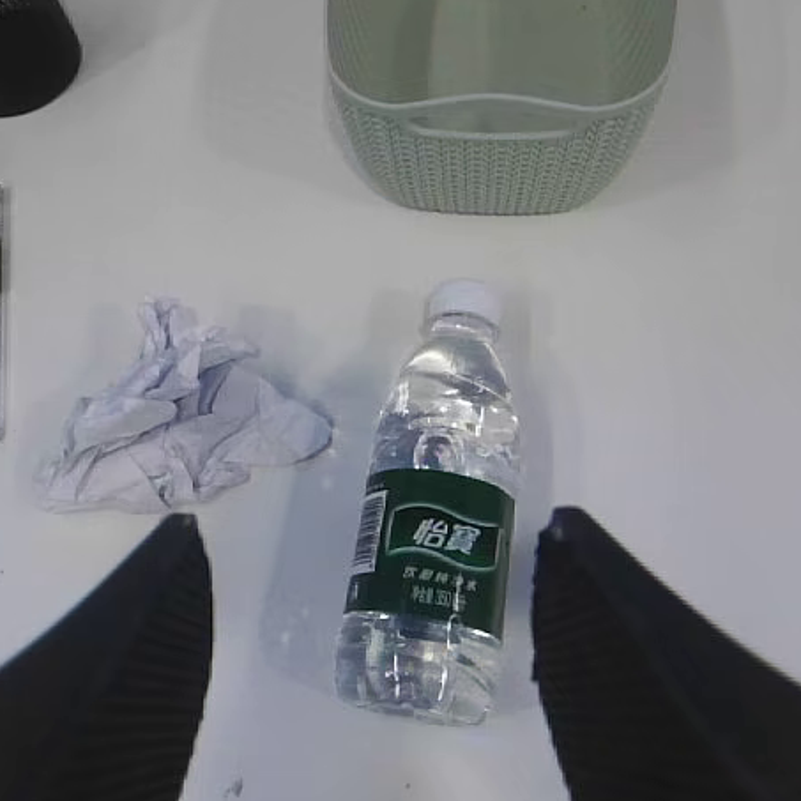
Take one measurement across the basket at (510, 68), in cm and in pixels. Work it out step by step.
True size: about 13.4 cm
Opposite edges: (333, 88), (662, 88)
Size in the image = 662 - 333 = 329 px
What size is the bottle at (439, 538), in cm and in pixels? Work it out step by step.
True size: about 17.5 cm
Opposite edges: (407, 715), (485, 287)
Size in the image = sqrt((485 - 407)^2 + (715 - 287)^2) = 435 px
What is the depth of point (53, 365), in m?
0.427
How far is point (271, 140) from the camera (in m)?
0.478
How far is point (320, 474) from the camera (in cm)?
39.0
